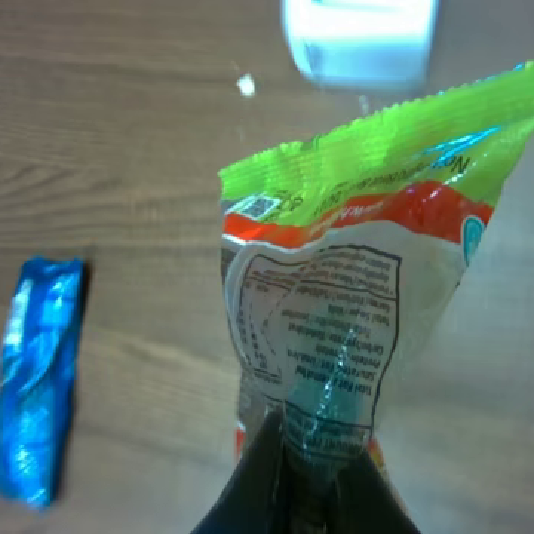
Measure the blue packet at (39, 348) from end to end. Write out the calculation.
Actual size ≈ 18.3 cm
Endpoints: (23, 502), (49, 260)
Size in pixels = √((49 − 23)² + (502 − 260)²) = 243 px
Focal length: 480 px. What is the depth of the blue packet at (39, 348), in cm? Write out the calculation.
Distance from the camera = focal length × actual size / size in pixels = 480 × 18.3 / 243 = 36.1 cm
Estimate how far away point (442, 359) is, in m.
0.326
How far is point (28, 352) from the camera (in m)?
0.356
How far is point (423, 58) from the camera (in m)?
0.299
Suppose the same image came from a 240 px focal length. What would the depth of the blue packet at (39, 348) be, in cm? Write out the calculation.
Distance from the camera = focal length × actual size / size in pixels = 240 × 18.3 / 243 = 18.1 cm
